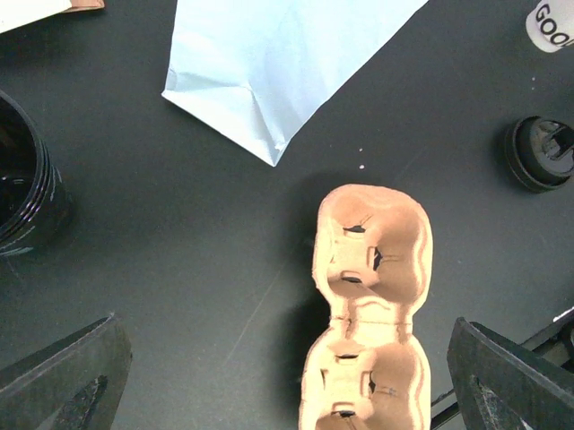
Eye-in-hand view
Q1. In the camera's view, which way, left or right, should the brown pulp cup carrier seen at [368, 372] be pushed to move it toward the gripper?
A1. Left

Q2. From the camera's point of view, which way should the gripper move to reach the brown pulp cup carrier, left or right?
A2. Right

